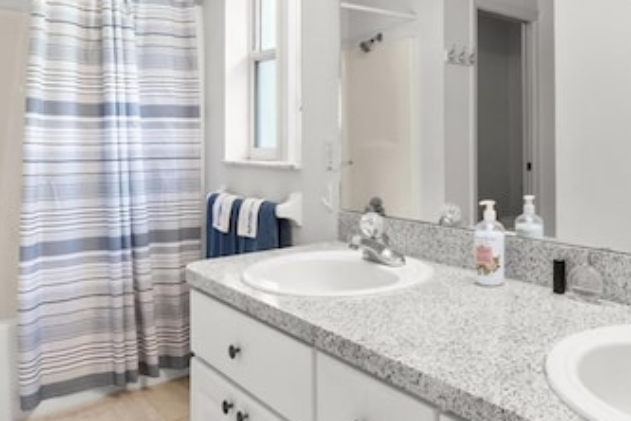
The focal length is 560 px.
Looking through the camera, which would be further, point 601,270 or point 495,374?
point 601,270

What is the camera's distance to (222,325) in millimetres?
1432

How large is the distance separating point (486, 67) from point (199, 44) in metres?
1.78

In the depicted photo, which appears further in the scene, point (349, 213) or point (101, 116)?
point (101, 116)

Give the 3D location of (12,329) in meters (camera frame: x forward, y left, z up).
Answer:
(2.51, 1.18, -0.45)

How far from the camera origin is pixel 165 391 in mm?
2749

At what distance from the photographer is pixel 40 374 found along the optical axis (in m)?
2.51

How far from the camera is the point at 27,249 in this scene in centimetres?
239

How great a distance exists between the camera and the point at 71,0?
2.41 meters

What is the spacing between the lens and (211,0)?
8.85ft

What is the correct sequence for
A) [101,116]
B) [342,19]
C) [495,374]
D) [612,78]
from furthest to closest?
[101,116] > [342,19] > [612,78] > [495,374]

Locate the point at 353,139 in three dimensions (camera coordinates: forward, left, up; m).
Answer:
(1.84, -0.13, 0.24)

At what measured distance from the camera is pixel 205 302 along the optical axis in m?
1.52

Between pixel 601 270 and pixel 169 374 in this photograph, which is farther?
pixel 169 374

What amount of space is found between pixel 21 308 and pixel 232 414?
4.50ft

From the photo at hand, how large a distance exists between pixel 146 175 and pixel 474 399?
217cm

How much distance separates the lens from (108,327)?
2.62 meters

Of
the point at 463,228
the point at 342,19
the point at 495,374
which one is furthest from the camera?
the point at 342,19

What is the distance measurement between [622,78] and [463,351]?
2.21 feet

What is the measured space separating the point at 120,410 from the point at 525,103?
2140 mm

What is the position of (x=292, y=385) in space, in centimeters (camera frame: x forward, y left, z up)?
(117, 4, -34)

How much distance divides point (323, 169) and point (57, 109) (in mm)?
1177

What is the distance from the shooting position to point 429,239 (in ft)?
5.15
